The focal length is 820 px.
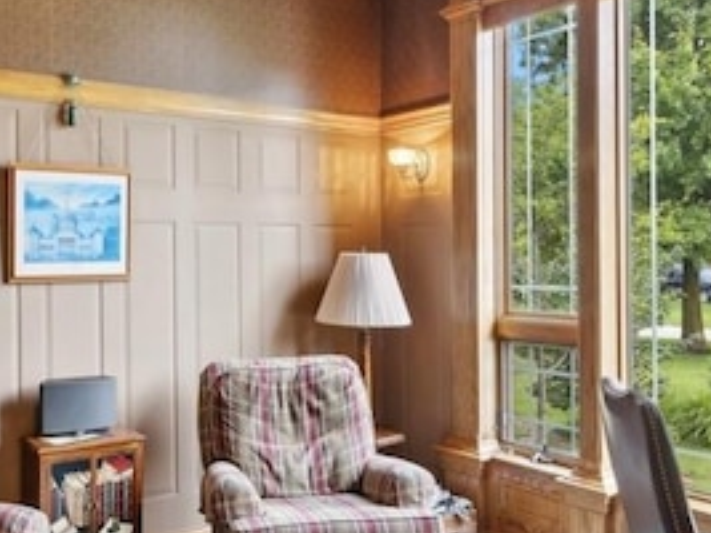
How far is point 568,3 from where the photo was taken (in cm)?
389

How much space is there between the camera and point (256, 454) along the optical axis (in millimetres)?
3406

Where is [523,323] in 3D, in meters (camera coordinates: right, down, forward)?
(0.76, 0.27, 4.17)

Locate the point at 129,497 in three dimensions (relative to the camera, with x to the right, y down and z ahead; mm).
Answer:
(-987, 995, 3417)

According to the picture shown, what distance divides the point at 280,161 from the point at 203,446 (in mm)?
1620

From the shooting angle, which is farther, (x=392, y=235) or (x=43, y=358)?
(x=392, y=235)

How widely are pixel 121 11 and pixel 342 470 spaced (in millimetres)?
2320

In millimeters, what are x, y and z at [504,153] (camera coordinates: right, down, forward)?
(701, -567, 4306)

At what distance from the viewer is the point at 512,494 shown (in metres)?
4.10

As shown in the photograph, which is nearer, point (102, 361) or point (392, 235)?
point (102, 361)

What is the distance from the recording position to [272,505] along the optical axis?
126 inches

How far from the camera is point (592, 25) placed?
3774mm

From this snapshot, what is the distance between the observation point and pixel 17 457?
11.0ft

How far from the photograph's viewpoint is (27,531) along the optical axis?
2.49 metres

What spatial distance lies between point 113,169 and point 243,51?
1016mm

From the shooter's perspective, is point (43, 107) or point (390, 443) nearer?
point (43, 107)

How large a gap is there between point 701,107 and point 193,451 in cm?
268

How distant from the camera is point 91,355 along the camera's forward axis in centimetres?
360

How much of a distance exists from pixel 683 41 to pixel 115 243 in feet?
8.35

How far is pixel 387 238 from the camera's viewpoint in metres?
4.78

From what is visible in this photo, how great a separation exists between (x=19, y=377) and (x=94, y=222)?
76 centimetres
